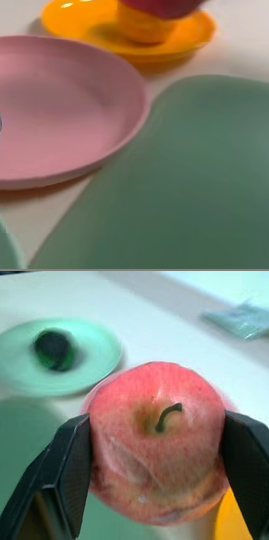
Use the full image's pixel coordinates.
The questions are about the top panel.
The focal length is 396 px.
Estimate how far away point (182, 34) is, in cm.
45.1
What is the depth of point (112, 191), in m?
0.240
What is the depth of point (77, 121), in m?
0.299
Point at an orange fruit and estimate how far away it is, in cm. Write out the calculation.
Location: (143, 28)
Endpoints: (116, 18), (168, 35)
Size in pixels = sqrt((168 - 116)^2 + (35 - 18)^2) = 55 px
Real size: about 5.9 cm
Distance = focal length * real size / size in pixels = 396 * 5.9 / 55 = 42.5 cm
